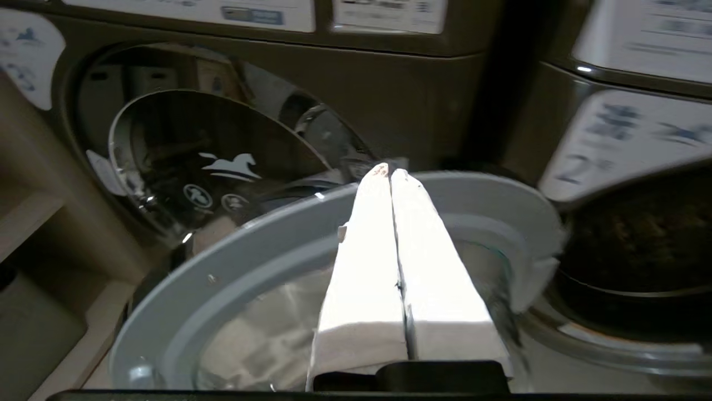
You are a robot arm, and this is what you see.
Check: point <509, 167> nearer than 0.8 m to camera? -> yes
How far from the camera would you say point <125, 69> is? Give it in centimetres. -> approximately 45.8 cm
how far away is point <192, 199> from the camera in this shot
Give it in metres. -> approximately 0.628 m
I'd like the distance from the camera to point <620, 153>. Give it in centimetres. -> approximately 36.6 cm
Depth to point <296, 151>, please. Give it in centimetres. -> approximately 50.1 cm
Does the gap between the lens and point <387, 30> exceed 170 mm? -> yes
